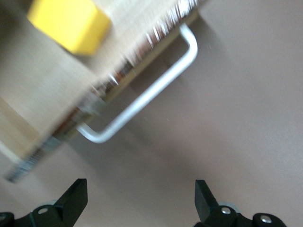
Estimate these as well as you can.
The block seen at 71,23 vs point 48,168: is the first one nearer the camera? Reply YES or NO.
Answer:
YES
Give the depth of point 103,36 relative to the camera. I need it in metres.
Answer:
The depth is 0.217 metres.
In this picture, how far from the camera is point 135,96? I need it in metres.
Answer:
It's 0.351 metres away.
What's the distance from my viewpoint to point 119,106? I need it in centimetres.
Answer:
About 35.9 centimetres.
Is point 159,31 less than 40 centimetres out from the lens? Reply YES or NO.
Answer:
YES
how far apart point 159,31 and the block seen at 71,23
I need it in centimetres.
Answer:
I'd say 8.5 centimetres.
